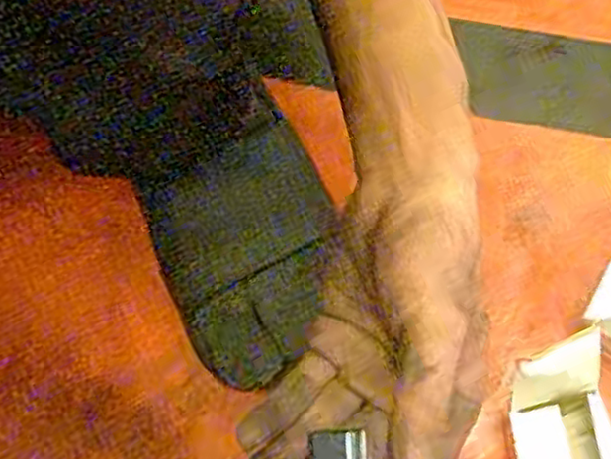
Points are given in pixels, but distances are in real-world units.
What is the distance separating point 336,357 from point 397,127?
0.325ft

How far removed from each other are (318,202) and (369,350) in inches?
7.11

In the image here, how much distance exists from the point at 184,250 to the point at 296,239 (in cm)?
6.7

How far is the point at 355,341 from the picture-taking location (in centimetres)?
29.1

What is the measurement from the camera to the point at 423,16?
0.992 ft

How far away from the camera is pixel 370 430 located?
0.275 m

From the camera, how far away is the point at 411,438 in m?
0.234

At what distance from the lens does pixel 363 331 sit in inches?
11.43

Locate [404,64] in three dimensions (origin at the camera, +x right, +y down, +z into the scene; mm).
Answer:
(43, -73, 295)

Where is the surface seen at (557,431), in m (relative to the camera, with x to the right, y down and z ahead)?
(0.142, 0.114, 0.382)

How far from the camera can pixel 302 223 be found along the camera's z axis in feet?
1.477

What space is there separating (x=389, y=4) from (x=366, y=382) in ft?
0.542

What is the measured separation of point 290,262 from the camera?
1.451 ft

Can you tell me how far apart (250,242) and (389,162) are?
0.588ft

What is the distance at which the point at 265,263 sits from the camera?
1.456 feet

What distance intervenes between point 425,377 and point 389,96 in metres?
0.120

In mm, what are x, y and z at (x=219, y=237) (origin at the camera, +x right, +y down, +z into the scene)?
(-51, 3, 448)

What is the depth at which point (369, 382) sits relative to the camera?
0.282 metres
